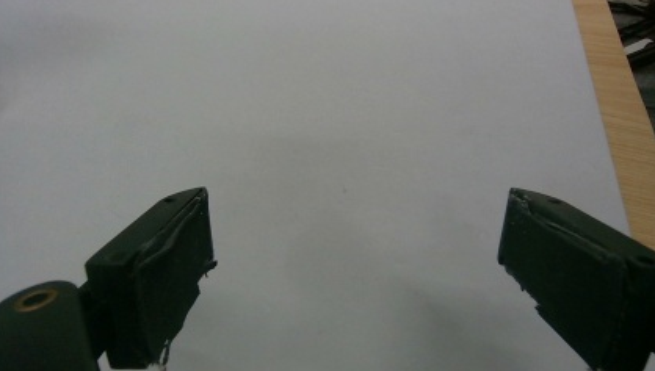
Q: Let me know the depth of the point at x=331, y=356. Answer in meters. Use a full sentence.
A: Judging by eye, the point at x=331, y=356 is 0.118 m from the camera.
Q: how far away is the point at x=105, y=235 from the camera in this shot
Answer in meters. Use a full sentence.
A: The point at x=105, y=235 has a depth from the camera of 0.143 m.
Q: i need the depth for the point at x=180, y=345
Answer in meters. Use a full sentence.
A: The point at x=180, y=345 sits 0.120 m from the camera.
Q: Is the point at x=544, y=18 nearer than 0.1 m to the camera or not? Return a boolean.
A: False
Q: The point at x=242, y=91 is how far from the camera in meters? Use a full sentence.
A: The distance from the camera to the point at x=242, y=91 is 0.193 m.
Q: Check whether the point at x=262, y=52 lies at a greater depth than the point at x=237, y=229. Return a boolean.
A: True
